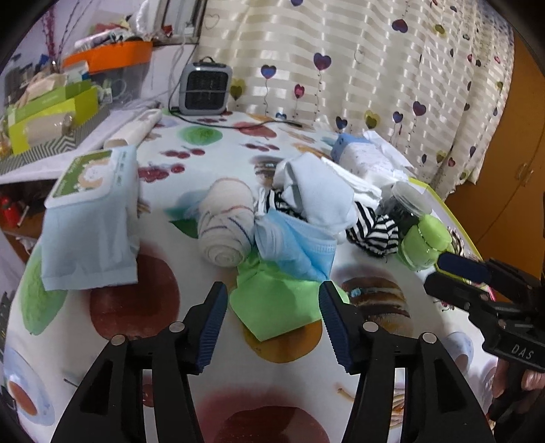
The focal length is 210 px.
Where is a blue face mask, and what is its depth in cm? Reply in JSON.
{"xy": [301, 248], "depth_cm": 14.0}
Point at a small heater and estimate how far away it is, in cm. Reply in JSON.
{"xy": [205, 82], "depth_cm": 36.4}
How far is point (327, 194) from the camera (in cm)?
18.5
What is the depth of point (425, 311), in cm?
18.6
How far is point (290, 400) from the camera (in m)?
0.110
